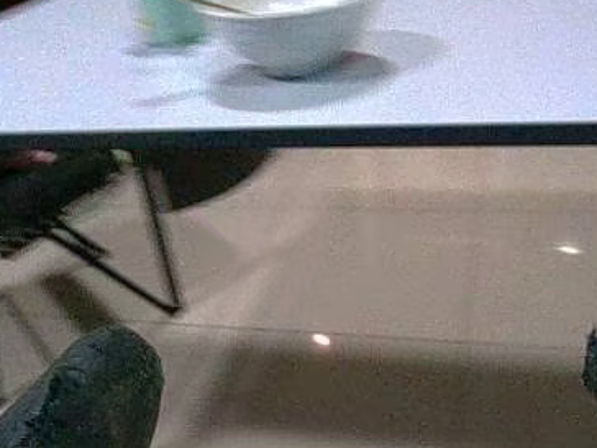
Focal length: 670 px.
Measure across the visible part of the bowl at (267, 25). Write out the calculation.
True span ≈ 12.3 cm
Edges: (213, 28), (367, 22)
Span in pixels = √((367 − 213)² + (28 − 22)²) = 154 px
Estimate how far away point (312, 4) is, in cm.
59.5
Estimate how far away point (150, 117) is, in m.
0.51
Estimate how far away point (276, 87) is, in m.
0.53
